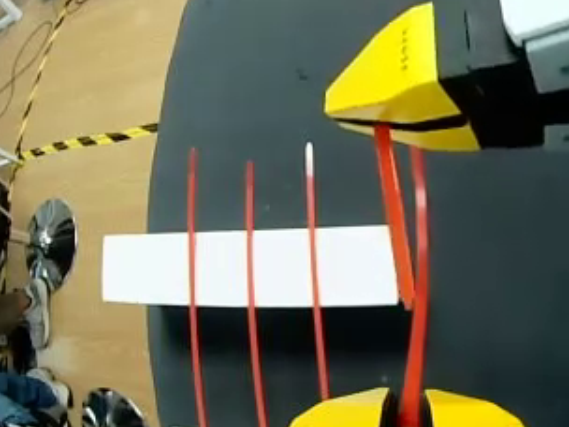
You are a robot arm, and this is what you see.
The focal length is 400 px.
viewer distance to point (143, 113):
1.51 m.
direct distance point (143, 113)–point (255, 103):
1.19 m.
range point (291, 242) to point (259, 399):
0.13 m.
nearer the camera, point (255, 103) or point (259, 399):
Point (259, 399).
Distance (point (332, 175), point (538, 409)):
0.35 m.
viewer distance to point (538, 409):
0.33 m.
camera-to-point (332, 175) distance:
0.44 m.
